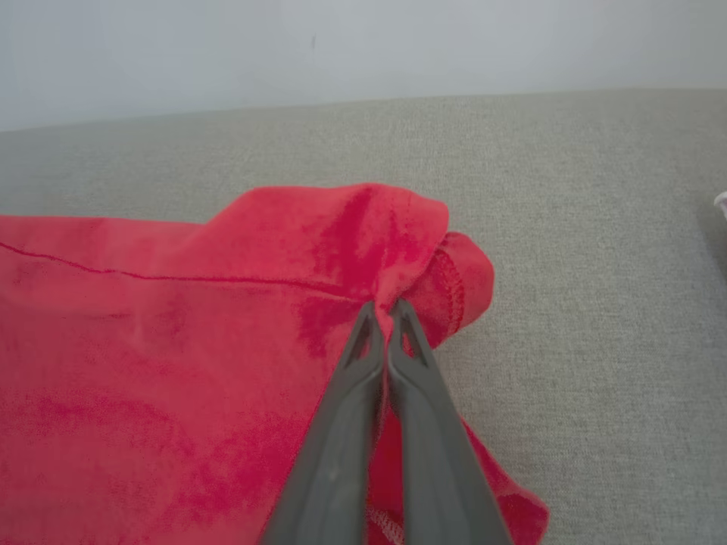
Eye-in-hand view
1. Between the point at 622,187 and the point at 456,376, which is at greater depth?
point at 622,187
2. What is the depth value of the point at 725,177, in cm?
23
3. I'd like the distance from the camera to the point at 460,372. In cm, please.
18
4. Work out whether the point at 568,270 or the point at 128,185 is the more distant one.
point at 128,185
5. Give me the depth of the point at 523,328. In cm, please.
19
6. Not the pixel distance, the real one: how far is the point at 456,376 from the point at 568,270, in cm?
9
